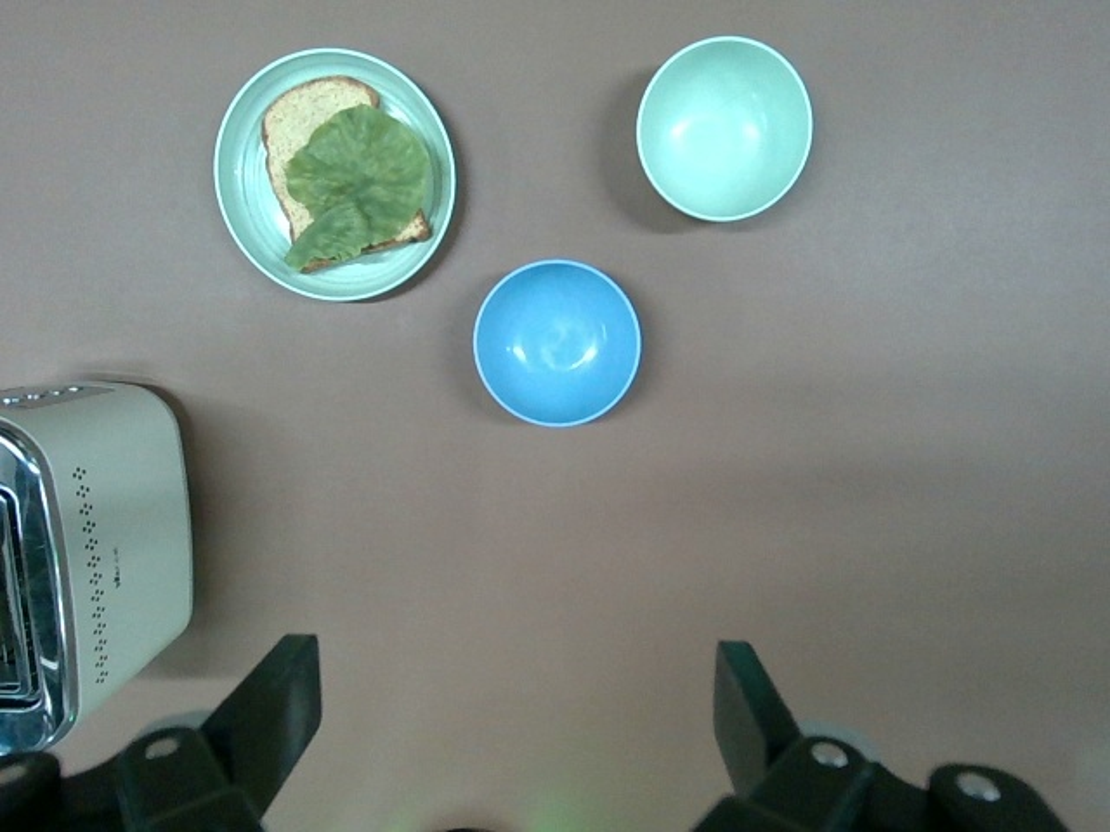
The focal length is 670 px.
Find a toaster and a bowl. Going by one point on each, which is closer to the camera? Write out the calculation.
Toaster: at (94, 493), depth ≈ 48.6 cm
Bowl: at (725, 113), depth ≈ 55.0 cm
Depths: 48.6 < 55.0
Closer: toaster
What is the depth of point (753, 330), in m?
0.596
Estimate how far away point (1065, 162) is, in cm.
56.9
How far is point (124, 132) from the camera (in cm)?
56.6
